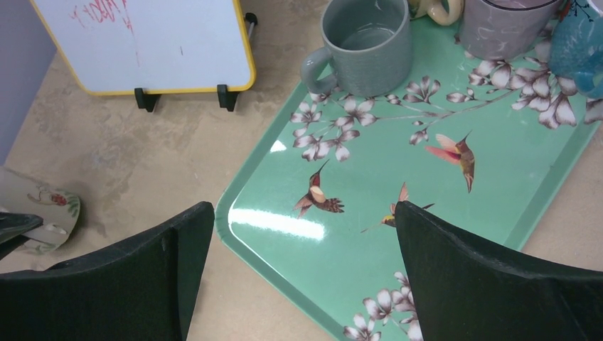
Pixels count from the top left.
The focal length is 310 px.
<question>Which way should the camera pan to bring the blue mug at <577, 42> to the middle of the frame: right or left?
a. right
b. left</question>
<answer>a.</answer>
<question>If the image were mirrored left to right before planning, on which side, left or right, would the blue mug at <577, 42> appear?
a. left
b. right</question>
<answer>a.</answer>
